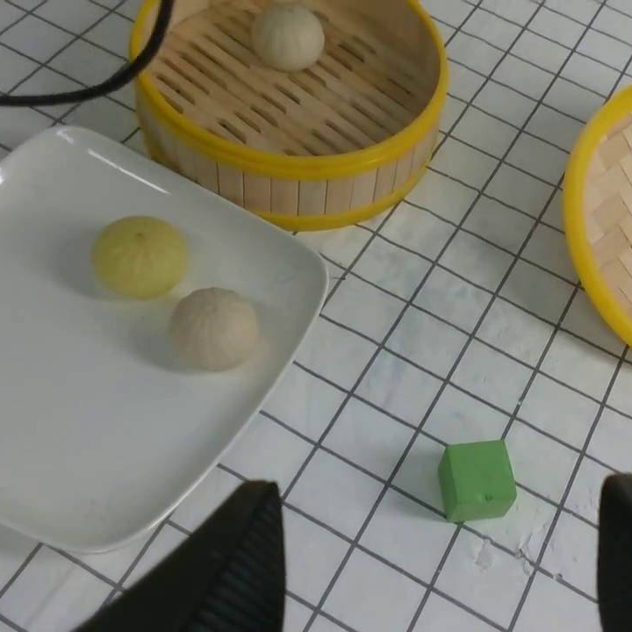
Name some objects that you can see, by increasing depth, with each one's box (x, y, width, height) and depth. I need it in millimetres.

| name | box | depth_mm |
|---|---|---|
| green cube | [438, 440, 79, 83] | 441 |
| beige round ball | [169, 288, 90, 84] | 465 |
| round bamboo basket | [136, 0, 313, 231] | 577 |
| beige round ball | [251, 2, 74, 70] | 592 |

